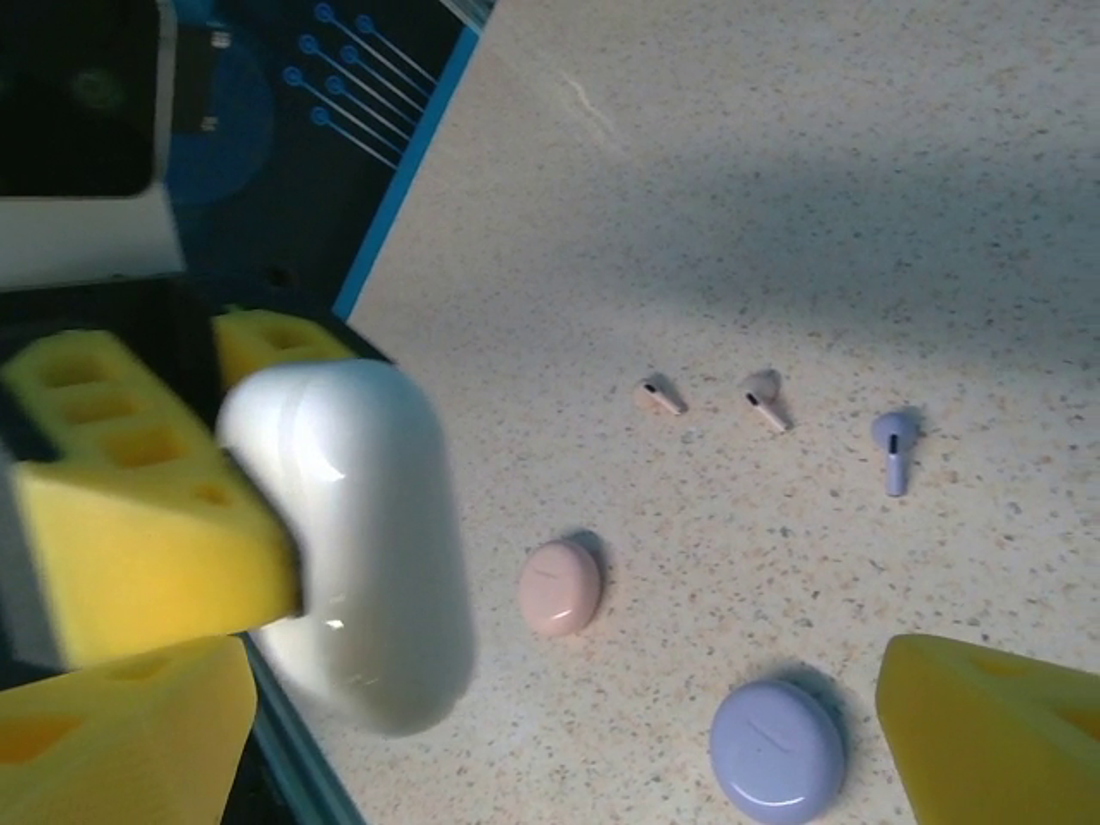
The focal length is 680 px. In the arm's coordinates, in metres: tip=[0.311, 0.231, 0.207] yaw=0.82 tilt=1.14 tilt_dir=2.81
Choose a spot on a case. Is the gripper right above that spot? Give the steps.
Case: at (353, 533)
Spot straight below the gripper: (959, 746)
Gap right in the picture: about -0.014 m
Gap up in the picture: about 0.016 m
Picture right, in the arm's axes = (cos(yaw), sin(yaw)) = (cos(0.82), sin(0.82)) = (0.682, 0.731)
Picture up, in the arm's axes = (-sin(yaw), cos(yaw)) = (-0.731, 0.682)
Move = gap right * picture right + gap up * picture up = -0.014 * (0.682, 0.731) + 0.016 * (-0.731, 0.682) = (-0.021, 0.001) m
Goal = tip + move = (0.311, 0.231) + (-0.021, 0.001) = (0.290, 0.232) m
Distance to move = sqrt((-0.021)^2 + 0.001^2) = 0.021 m
Lined up (within 0.02 m)? 0.021 >= 0.02, so no
